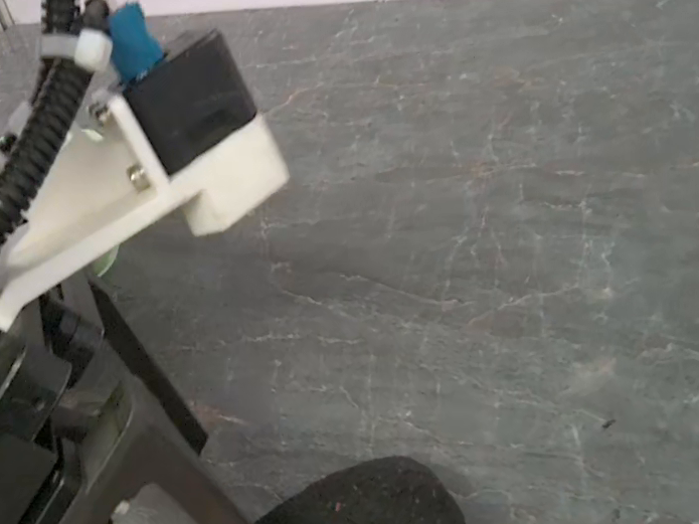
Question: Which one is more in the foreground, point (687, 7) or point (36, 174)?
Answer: Point (36, 174)

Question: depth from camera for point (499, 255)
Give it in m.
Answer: 0.379 m

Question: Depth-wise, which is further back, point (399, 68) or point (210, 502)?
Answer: Point (399, 68)

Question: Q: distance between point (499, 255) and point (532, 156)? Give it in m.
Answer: 0.081 m

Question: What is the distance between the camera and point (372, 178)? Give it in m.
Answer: 0.442 m

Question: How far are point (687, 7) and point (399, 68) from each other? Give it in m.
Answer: 0.167 m

